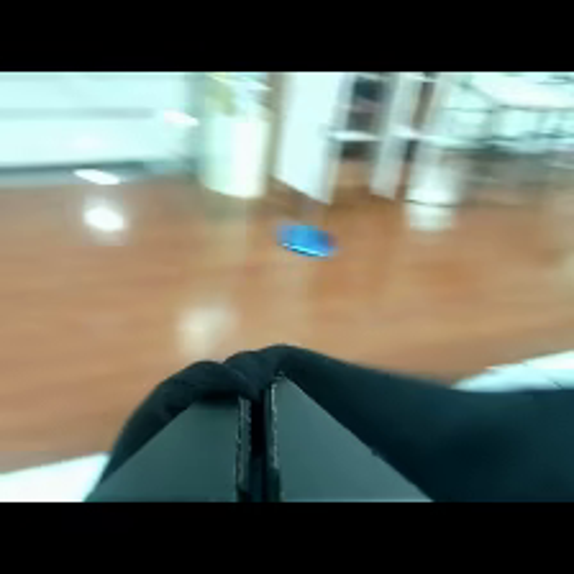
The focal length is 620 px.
(1) Which has the larger depth value, the surface at (108, 211) or the surface at (185, 329)?
Solution: The surface at (108, 211).
(2) I'd like the distance from the camera to the surface at (175, 272). [m]
Solution: 2.14 m.
(3) Give me the depth of the surface at (426, 293). [m]
Solution: 2.27 m.
(4) What depth does the camera see the surface at (144, 231) at? [m]
Solution: 2.33 m.
(5) Less than 1 m from the camera: is that where the surface at (155, 201) is? Write 1 for yes and 0 for no.
Solution: 0
(6) Find the depth of the surface at (426, 313). [m]
Solution: 2.16 m.
